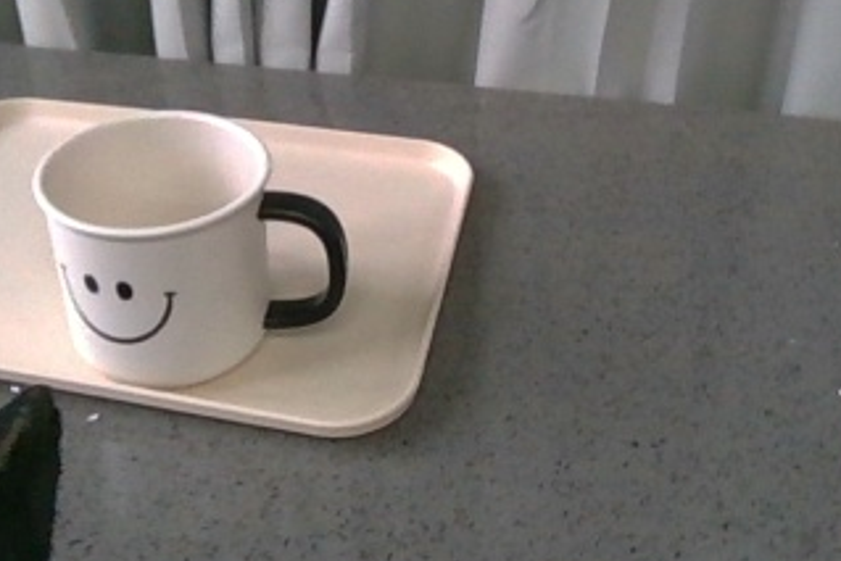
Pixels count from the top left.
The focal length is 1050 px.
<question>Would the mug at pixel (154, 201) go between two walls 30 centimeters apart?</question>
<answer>yes</answer>
